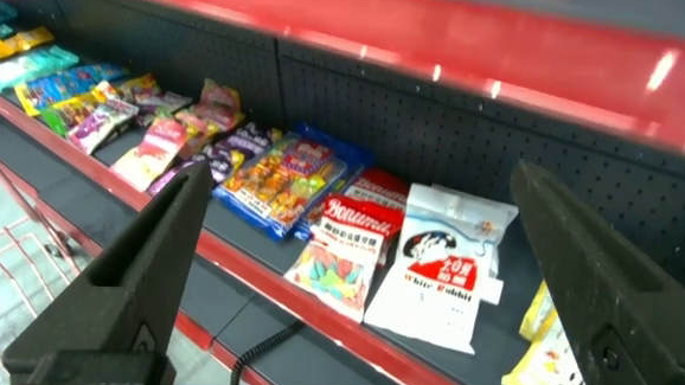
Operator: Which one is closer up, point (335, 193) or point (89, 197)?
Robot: Point (335, 193)
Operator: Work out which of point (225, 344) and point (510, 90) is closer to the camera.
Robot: Point (510, 90)
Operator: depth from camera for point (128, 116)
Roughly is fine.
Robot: 817 millimeters
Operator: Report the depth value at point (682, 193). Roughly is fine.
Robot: 494 millimeters
